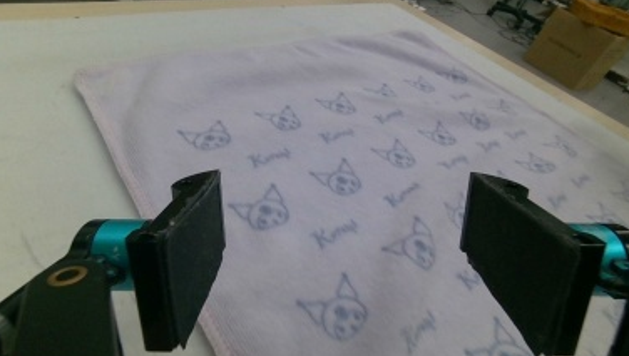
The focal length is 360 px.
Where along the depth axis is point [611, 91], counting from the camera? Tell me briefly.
Roughly 2517 millimeters.

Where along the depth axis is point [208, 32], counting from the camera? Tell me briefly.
Roughly 309 millimeters.

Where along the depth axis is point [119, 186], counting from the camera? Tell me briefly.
Roughly 173 millimeters.

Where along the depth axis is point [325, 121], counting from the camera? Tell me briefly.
Roughly 256 millimeters.

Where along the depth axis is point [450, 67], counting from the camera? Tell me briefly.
Roughly 386 millimeters.

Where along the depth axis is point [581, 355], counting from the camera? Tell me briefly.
Roughly 171 millimeters.

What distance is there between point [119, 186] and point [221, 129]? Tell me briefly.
About 70 millimeters, straight-line.

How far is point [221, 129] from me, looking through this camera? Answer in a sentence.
Its depth is about 222 millimeters.

